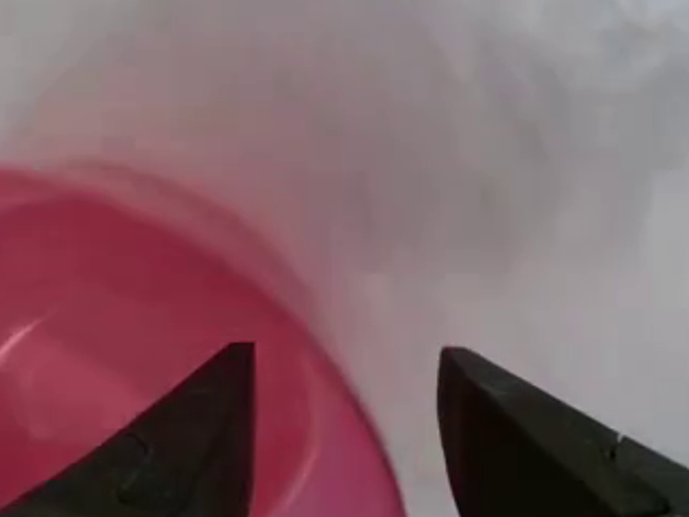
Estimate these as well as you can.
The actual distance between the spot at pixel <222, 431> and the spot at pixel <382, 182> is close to 79 millimetres.
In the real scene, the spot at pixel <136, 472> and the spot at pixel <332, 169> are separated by 89 millimetres, point to point.
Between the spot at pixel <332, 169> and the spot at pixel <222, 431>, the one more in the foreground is the spot at pixel <222, 431>.
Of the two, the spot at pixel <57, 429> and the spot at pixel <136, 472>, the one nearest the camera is the spot at pixel <136, 472>.
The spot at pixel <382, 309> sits 154 millimetres from the camera.
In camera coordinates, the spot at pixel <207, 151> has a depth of 142 millimetres.
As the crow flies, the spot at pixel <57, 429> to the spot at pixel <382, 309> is 76 millimetres.
